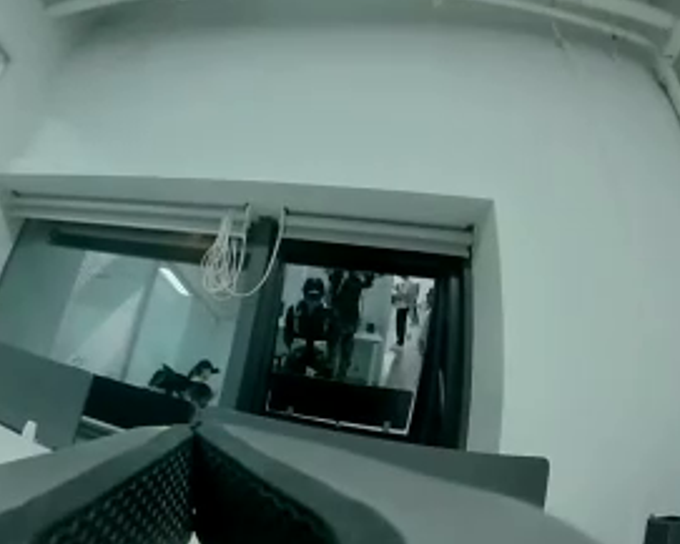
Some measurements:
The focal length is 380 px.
Of the pair the surface at (146, 337) and the surface at (242, 224), the one farther out is the surface at (146, 337).
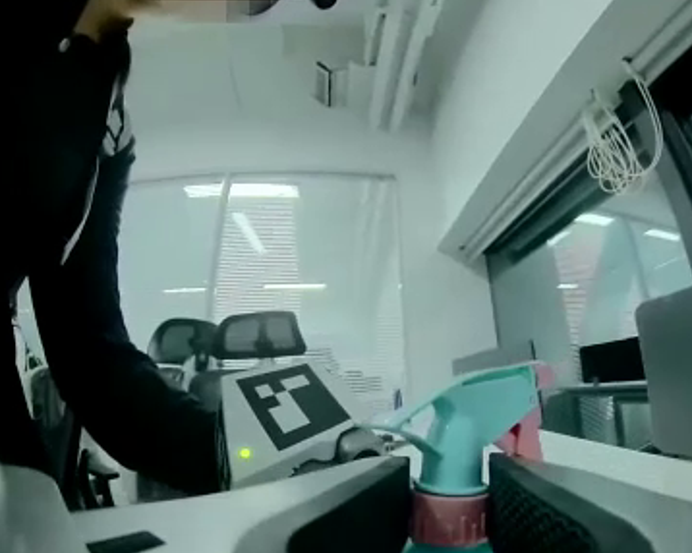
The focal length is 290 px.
Of the pair the surface at (418, 76) and the surface at (598, 345), the one farther out is the surface at (418, 76).
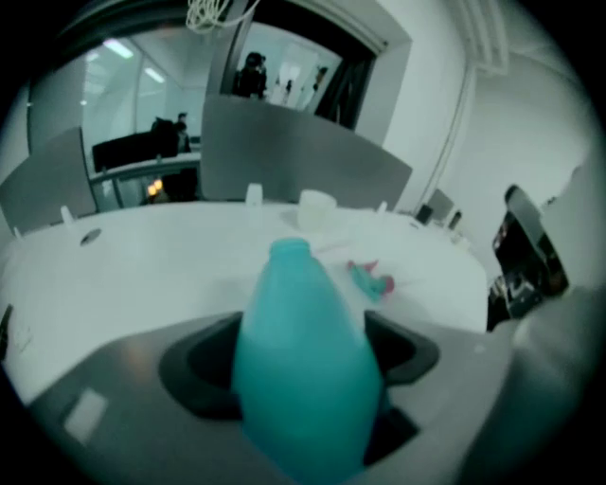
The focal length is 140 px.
Of the pair the surface at (190, 156) and the surface at (206, 171), the one farther out is the surface at (190, 156).
